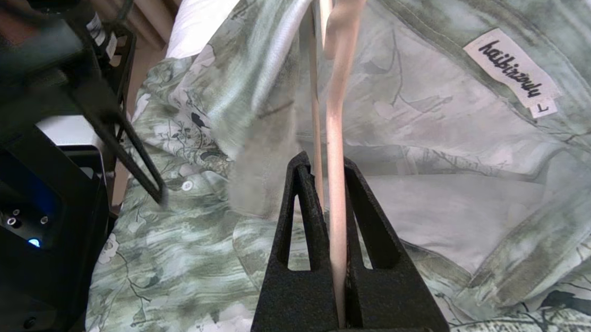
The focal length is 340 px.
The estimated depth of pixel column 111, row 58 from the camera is 557 millimetres.
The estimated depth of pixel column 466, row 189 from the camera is 267 millimetres.
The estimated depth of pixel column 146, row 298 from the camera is 310 millimetres.
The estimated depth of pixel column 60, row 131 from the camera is 457 millimetres.
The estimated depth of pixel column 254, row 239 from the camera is 305 millimetres.
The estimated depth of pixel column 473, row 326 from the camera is 217 millimetres.
